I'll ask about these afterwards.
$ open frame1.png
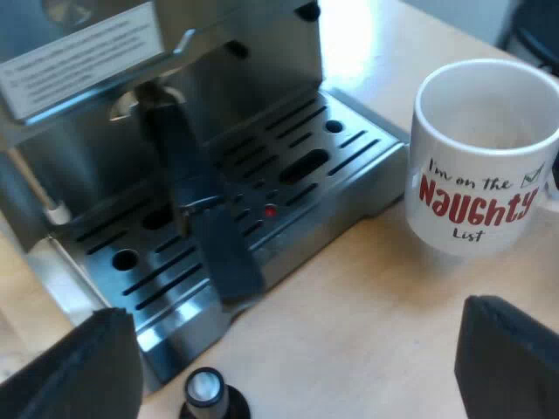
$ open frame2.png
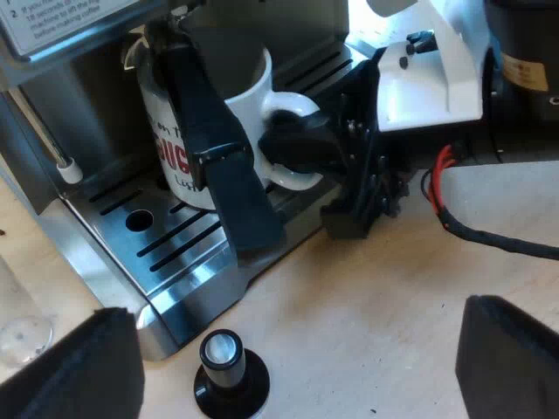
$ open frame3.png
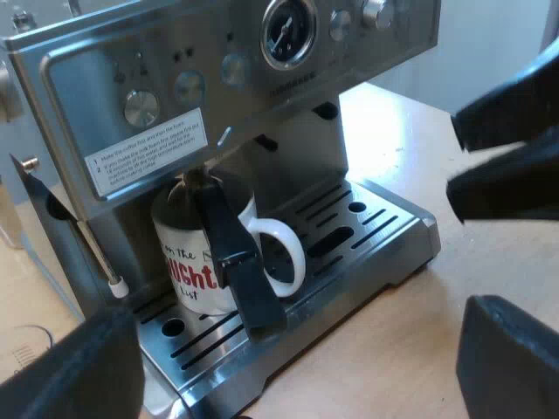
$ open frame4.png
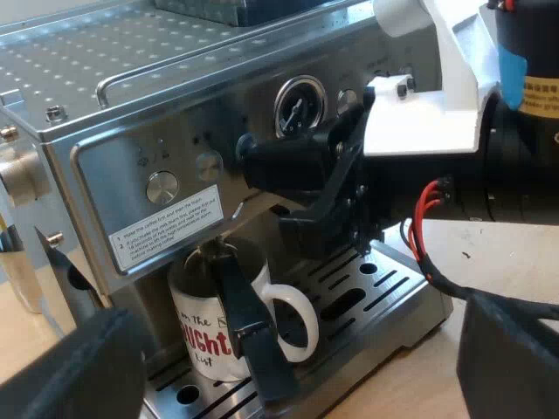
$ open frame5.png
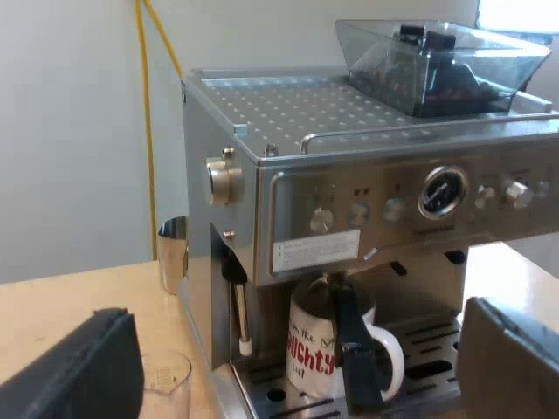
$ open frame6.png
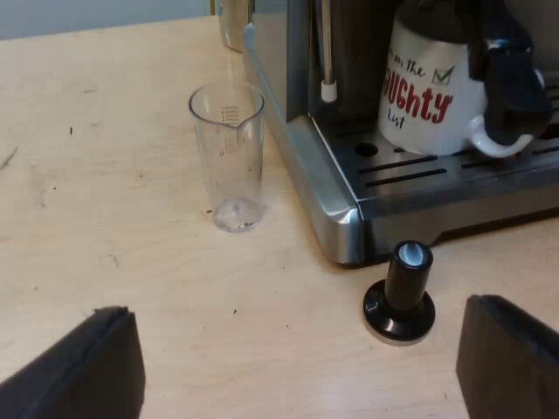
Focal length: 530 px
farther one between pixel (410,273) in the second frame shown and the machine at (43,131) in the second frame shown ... Pixel (410,273) in the second frame shown.
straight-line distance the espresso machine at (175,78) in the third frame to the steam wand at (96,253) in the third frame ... 18.3 centimeters.
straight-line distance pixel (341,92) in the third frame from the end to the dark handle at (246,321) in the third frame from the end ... 16.3 centimeters.
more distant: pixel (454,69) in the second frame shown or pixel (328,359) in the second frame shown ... Pixel (328,359) in the second frame shown.
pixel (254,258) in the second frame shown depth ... 19.8 centimeters.
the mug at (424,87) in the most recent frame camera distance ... 37.0 centimeters.
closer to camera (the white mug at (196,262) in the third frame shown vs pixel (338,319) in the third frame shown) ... The white mug at (196,262) in the third frame shown.
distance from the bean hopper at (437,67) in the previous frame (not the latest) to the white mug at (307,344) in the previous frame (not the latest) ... 26.5 centimeters.
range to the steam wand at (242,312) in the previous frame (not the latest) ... 50.6 centimeters.
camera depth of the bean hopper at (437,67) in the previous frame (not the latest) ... 42.1 centimeters.
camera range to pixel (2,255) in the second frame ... 42.1 centimeters.
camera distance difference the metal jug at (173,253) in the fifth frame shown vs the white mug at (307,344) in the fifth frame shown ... 21.8 centimeters.
